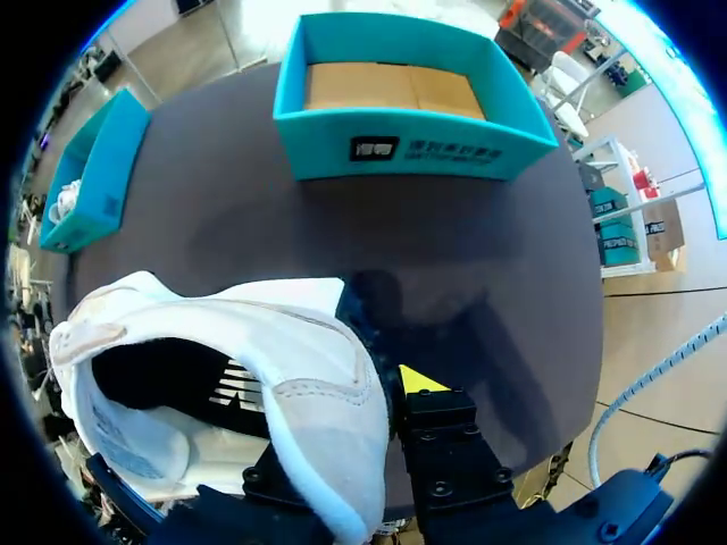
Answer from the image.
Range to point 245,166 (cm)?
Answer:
I'd estimate 30.3 centimetres.
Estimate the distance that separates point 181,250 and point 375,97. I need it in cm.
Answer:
Around 41.8 centimetres, point to point.
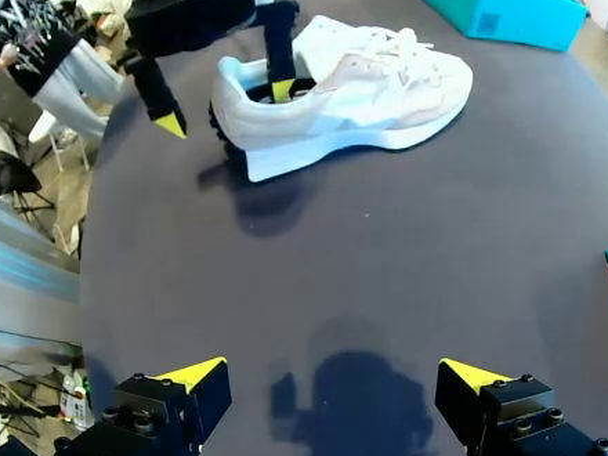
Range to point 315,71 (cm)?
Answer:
I'd estimate 26.3 centimetres.
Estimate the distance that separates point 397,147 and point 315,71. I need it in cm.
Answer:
Around 11.5 centimetres, point to point.
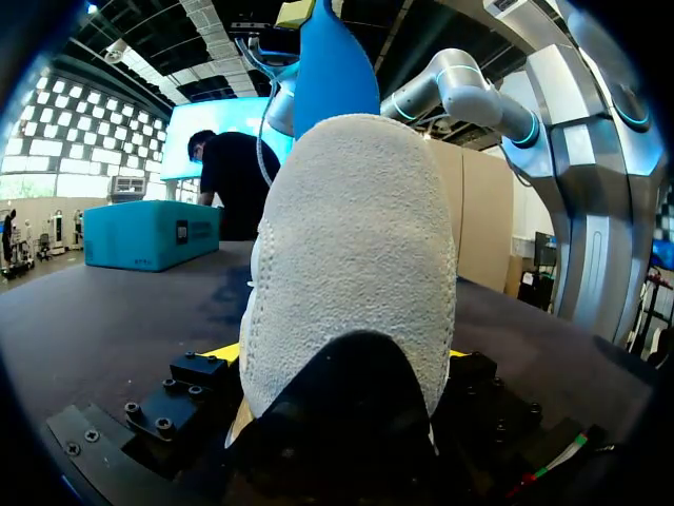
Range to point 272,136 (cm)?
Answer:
I'd estimate 138.1 centimetres.
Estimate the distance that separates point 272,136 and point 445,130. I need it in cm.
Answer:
Around 471.8 centimetres, point to point.
